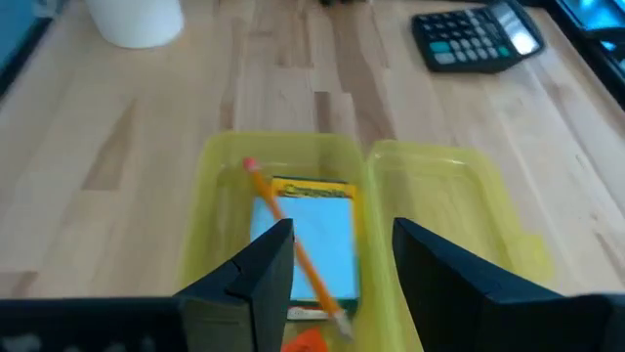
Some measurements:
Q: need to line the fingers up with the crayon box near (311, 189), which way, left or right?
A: left
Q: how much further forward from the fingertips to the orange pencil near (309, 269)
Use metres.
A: ~0.09 metres
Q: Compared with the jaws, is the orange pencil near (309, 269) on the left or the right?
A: left
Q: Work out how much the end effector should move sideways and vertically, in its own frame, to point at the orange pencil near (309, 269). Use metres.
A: 0.02 metres to the left, then 0.08 metres down
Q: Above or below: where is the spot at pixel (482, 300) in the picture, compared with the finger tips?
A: below
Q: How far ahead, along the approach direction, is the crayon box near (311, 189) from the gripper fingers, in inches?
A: ~6 inches
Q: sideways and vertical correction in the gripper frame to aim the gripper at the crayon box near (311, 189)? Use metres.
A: 0.02 metres to the left, then 0.05 metres down
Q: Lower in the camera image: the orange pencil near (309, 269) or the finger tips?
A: the orange pencil near (309, 269)
